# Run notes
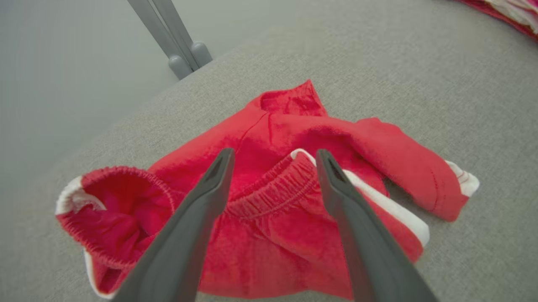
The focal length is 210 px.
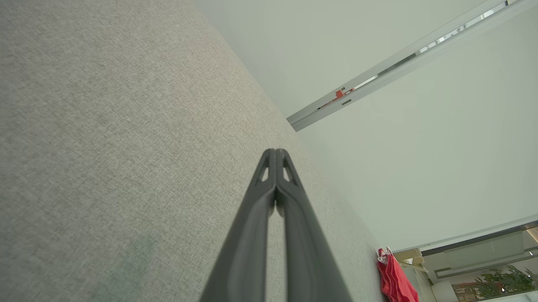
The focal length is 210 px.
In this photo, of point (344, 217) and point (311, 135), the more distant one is point (311, 135).
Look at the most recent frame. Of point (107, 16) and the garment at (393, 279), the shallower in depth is point (107, 16).
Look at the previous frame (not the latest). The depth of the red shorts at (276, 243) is 11.9 cm.
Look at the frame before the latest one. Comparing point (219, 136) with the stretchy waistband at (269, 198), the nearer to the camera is the stretchy waistband at (269, 198).
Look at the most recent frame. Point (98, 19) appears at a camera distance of 18.8 cm.
